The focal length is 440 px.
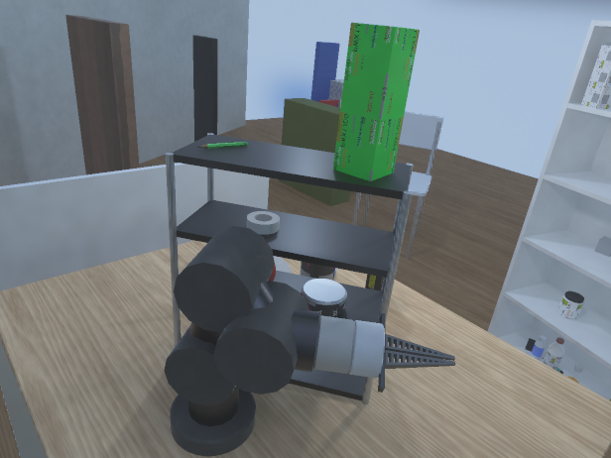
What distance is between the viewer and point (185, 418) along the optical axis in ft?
2.273

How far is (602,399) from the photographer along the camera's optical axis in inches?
33.97

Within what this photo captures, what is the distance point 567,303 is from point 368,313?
141.3cm

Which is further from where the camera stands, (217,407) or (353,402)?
(353,402)

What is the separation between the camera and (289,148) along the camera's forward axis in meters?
0.788

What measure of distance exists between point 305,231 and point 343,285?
166 mm

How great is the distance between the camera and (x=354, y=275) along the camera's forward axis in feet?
3.977

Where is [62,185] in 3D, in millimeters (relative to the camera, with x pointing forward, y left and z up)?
(1117, 614, 109)

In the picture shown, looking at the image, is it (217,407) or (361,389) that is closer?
(217,407)

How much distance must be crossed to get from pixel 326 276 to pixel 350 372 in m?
0.460

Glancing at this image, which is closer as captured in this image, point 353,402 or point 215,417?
point 215,417

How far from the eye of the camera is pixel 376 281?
108.1 centimetres

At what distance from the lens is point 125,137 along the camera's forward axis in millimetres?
2052

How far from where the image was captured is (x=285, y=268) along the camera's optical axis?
117.7 centimetres

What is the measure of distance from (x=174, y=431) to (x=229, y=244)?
0.328 metres

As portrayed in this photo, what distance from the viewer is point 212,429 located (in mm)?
679

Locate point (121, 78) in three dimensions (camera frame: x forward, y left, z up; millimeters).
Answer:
(1945, 811, 662)

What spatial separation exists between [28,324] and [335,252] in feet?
2.194

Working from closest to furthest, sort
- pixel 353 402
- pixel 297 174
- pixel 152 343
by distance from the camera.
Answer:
pixel 297 174
pixel 353 402
pixel 152 343

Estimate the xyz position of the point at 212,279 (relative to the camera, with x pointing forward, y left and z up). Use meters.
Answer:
(0.547, 0.115, -0.063)

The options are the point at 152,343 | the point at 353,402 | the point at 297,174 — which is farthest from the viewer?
the point at 152,343

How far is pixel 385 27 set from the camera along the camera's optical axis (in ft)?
1.888

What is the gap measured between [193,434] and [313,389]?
0.239 m
